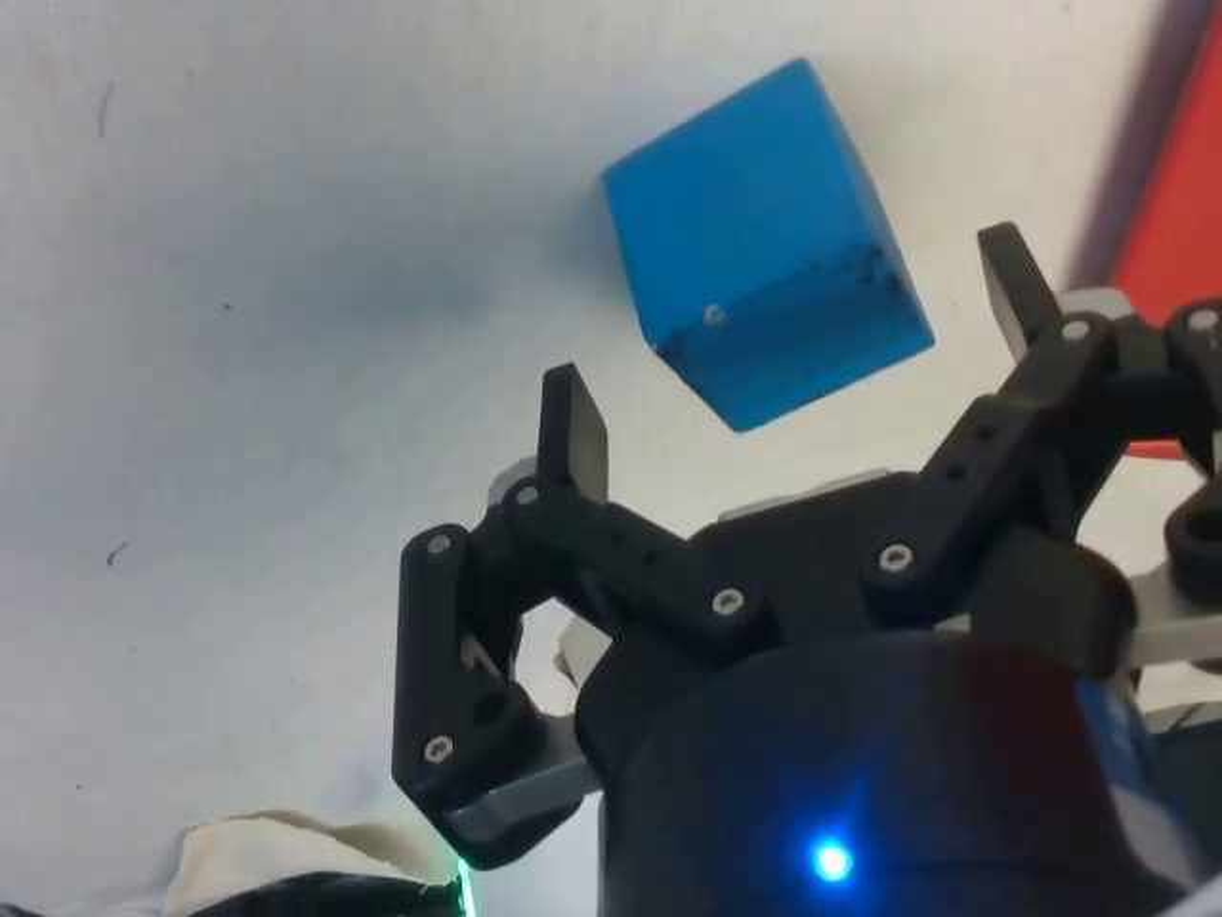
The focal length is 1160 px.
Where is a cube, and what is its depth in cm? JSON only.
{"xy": [768, 245], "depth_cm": 22.8}
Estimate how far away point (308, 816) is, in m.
0.609
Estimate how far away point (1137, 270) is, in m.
0.306
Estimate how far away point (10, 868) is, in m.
0.598
